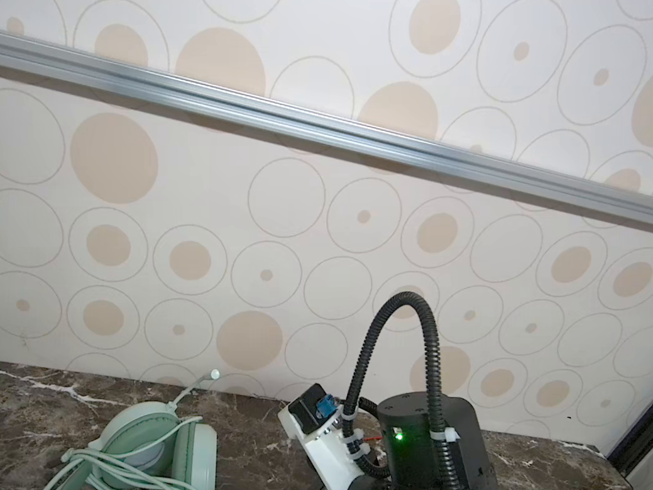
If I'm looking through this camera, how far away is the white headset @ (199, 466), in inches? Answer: Around 16.9 in.
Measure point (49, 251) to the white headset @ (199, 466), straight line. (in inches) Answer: Around 13.3 in.
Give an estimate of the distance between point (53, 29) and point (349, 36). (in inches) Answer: Around 12.8 in.
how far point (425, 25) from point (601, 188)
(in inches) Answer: Around 12.1 in.
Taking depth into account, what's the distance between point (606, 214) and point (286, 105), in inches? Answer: Around 19.2 in.
